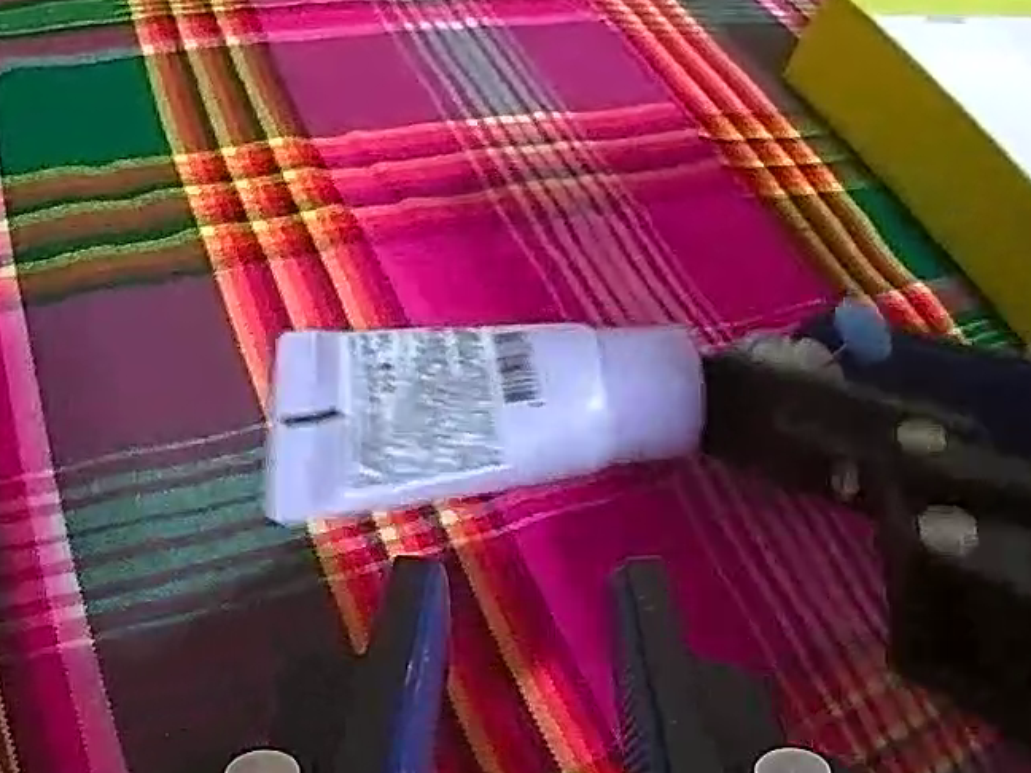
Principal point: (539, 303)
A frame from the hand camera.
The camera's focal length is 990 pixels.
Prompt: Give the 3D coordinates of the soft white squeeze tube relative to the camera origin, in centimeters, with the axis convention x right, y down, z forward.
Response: (-2.6, 1.4, 15.9)

